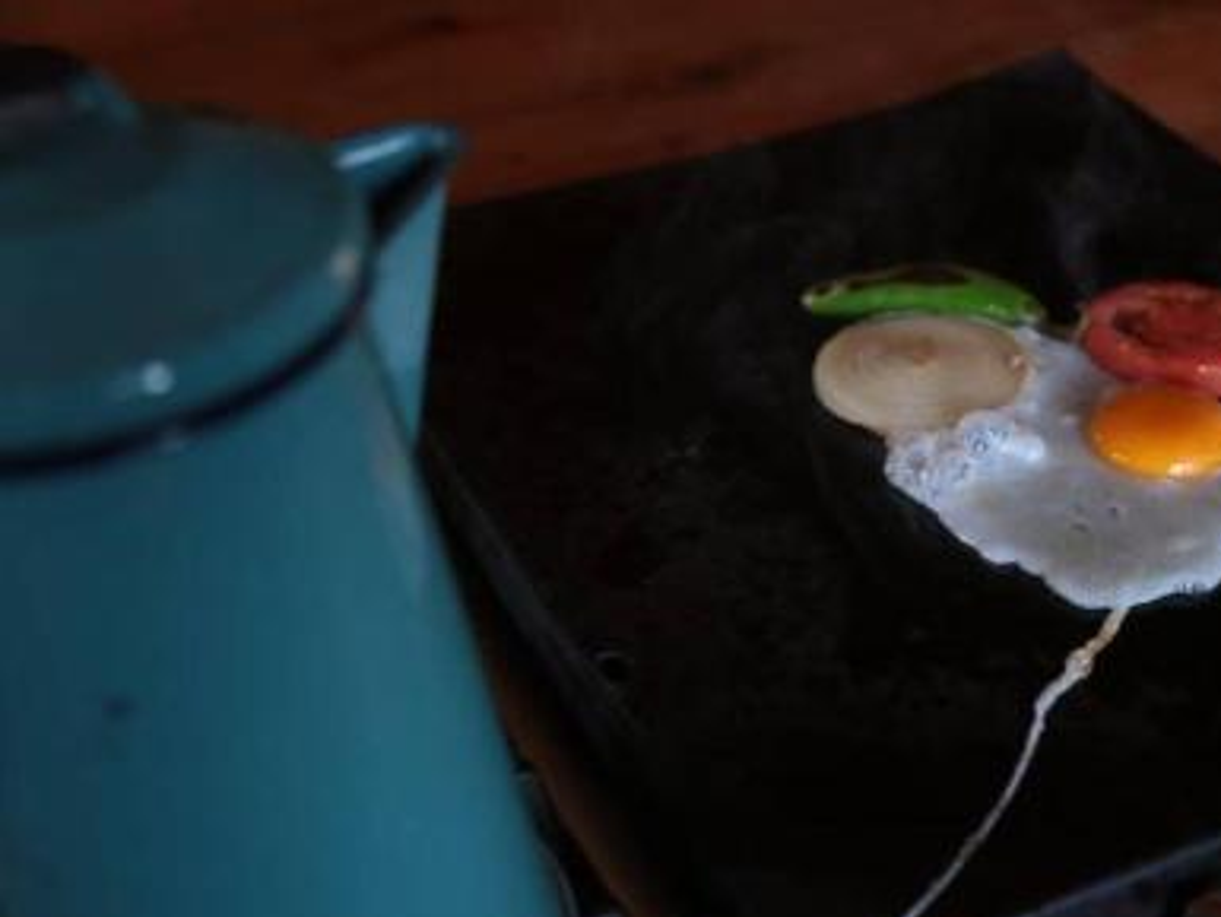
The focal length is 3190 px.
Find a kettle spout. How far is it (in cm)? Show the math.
Location: (401, 242)
Opposite edges: (401, 125), (410, 436)
Size in the image = sqrt((410 - 401)^2 + (436 - 125)^2) = 311 px
Actual size ≈ 6.4 cm
Distance = focal length * actual size / size in the image = 3190 * 6.4 / 311 = 65.6 cm
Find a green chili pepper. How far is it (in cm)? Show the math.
Location: (927, 293)
Opposite edges: (807, 290), (1044, 309)
Size in the image = sqrt((1044 - 807)^2 + (309 - 290)^2) = 238 px
Actual size ≈ 7.0 cm
Distance = focal length * actual size / size in the image = 3190 * 7.0 / 238 = 93.8 cm
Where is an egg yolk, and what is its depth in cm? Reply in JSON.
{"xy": [1165, 433], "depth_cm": 85.7}
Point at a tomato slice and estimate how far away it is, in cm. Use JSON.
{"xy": [1184, 337], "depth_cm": 90.3}
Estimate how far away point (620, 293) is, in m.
0.950
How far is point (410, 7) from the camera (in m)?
1.181
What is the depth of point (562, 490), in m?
0.865
